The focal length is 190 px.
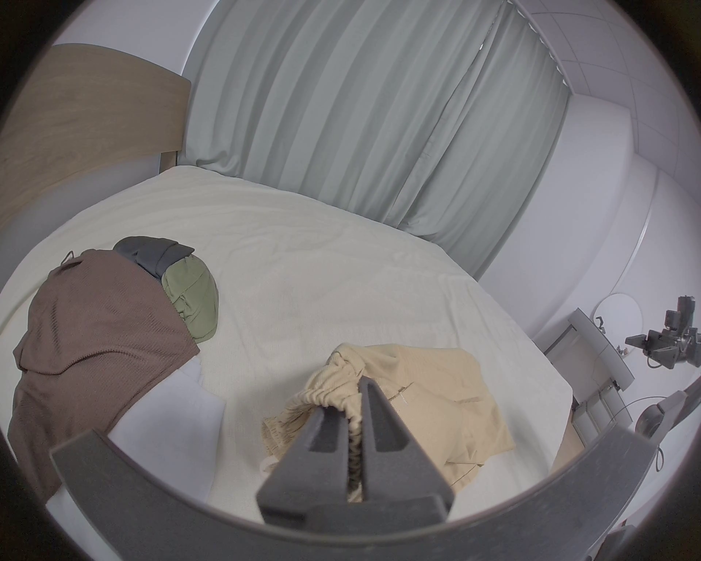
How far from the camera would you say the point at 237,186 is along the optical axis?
2.473ft

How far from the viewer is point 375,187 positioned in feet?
3.875

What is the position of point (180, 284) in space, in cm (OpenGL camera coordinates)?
(-24.4, -0.5, -21.4)

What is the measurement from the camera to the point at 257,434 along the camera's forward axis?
16.0cm

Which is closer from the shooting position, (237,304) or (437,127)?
(237,304)

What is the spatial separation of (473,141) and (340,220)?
1.176 meters

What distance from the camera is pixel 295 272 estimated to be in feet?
1.381

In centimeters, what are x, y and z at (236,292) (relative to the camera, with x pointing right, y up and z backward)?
(-20.4, -2.0, -30.5)

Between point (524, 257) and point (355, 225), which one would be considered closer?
point (355, 225)

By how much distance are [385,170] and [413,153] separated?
0.227 m

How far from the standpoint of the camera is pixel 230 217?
49.9 centimetres

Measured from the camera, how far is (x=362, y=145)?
0.976 meters

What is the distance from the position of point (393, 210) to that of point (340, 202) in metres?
0.379

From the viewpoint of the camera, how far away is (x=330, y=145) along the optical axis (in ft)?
3.079

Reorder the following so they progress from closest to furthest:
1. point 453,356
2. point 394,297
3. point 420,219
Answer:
point 453,356
point 394,297
point 420,219

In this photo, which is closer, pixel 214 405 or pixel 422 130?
pixel 214 405

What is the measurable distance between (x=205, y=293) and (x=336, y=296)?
0.830ft

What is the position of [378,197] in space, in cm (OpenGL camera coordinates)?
(19.5, 57.9, -123.3)

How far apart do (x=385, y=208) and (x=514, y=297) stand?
150.4cm

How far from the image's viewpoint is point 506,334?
64.6 cm

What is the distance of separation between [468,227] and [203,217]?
1825 mm

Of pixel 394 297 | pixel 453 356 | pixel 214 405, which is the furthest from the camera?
pixel 394 297

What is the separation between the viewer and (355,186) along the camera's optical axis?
1.115m
